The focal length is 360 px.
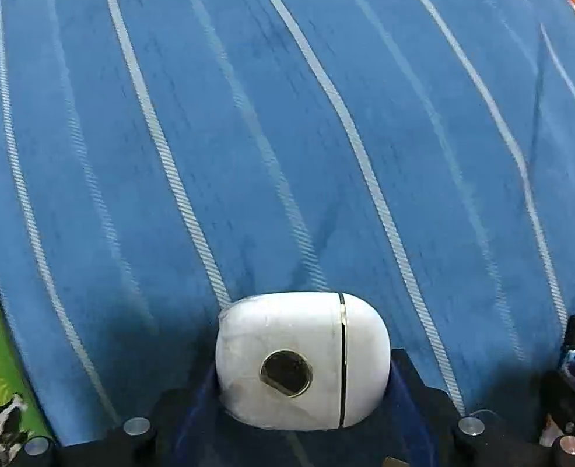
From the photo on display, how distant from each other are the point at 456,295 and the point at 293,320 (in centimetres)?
8.3

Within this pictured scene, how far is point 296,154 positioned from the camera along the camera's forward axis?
14.9 cm

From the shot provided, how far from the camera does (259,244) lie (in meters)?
0.146

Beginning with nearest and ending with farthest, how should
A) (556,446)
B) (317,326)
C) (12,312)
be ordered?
1. (556,446)
2. (317,326)
3. (12,312)

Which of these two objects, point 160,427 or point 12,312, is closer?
point 160,427

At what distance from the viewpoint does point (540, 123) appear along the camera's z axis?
153 millimetres

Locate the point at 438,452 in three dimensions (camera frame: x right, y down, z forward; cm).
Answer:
(3.4, 4.9, 6.5)

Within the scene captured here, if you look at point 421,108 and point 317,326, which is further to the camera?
point 421,108

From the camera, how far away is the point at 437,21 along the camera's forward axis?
15.7 centimetres

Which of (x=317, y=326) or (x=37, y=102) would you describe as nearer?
(x=317, y=326)

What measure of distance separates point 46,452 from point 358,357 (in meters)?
0.093

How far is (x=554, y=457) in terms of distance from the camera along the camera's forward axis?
54 mm

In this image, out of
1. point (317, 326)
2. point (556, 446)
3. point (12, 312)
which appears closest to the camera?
point (556, 446)

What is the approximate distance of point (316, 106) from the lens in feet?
0.497

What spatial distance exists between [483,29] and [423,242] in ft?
0.435

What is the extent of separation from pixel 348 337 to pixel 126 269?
0.326 ft

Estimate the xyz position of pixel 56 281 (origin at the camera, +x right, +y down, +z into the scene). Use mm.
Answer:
(-111, 20, 144)

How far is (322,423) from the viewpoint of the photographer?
0.341ft

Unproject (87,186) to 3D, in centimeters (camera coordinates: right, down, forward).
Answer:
(-9.3, -2.3, 14.8)

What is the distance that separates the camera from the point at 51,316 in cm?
14.3

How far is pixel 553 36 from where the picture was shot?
15.8 cm

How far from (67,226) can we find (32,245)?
0.024 meters

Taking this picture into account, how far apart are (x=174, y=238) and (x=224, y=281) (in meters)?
0.028
